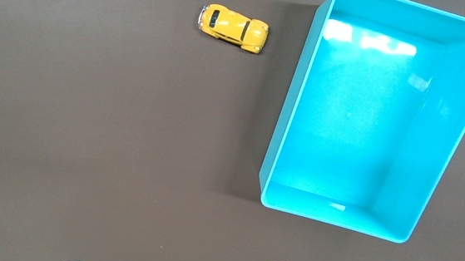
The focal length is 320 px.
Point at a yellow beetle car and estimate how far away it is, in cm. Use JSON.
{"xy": [221, 23], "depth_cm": 49.5}
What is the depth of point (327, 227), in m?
0.60
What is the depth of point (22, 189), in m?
0.60
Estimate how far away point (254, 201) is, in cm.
59.5
